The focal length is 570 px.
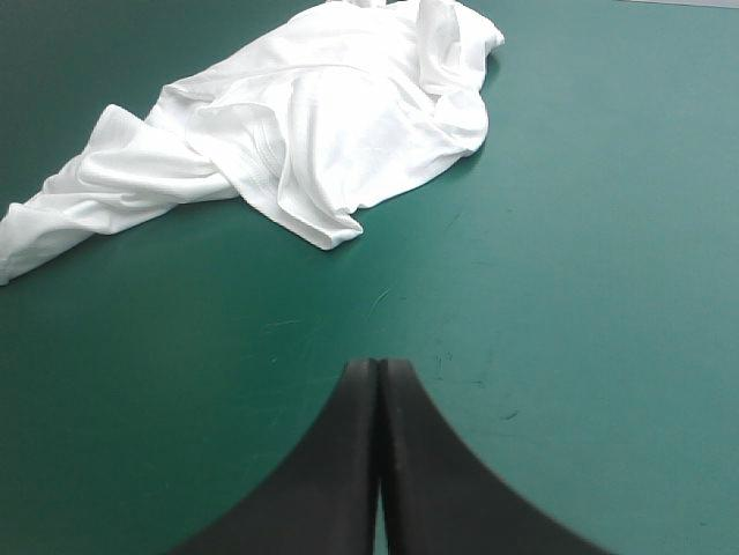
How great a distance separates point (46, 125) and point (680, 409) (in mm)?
524

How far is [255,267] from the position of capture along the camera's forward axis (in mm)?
368

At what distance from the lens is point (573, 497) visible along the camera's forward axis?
255 millimetres

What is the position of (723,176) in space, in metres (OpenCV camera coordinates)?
(0.252, -0.053, 0.409)

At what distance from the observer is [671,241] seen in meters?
0.365

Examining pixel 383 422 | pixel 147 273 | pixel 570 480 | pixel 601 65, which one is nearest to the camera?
pixel 383 422

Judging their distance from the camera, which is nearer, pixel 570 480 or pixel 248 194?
pixel 570 480

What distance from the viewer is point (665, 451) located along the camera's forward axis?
0.877 ft

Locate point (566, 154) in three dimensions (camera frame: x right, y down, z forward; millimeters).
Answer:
(152, -74, 438)

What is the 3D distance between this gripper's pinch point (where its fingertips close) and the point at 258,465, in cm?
17.5

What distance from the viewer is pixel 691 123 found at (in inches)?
18.06

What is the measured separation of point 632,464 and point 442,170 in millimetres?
240

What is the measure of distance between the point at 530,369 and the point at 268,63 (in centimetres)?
34.6

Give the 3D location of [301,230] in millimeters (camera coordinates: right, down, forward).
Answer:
(-45, -14, 388)

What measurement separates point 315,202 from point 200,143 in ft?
0.359

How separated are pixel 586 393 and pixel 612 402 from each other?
0.50 inches

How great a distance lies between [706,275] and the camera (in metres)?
0.343

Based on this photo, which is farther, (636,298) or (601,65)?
(601,65)

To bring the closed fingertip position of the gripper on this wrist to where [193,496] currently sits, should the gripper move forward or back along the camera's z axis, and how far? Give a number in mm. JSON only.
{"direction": "forward", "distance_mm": 142}

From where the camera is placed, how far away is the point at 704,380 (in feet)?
0.961

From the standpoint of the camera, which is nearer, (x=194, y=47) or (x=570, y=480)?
(x=570, y=480)

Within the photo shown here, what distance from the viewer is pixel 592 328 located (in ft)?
1.048

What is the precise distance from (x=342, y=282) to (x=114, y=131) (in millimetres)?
212

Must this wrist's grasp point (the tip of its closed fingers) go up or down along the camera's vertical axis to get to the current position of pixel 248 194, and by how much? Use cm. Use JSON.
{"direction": "up", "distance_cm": 7.2}

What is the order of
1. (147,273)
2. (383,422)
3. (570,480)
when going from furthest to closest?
1. (147,273)
2. (570,480)
3. (383,422)

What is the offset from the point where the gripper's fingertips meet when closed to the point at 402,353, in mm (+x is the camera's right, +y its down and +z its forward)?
(18, 24, 192)

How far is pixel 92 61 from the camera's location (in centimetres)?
59.1
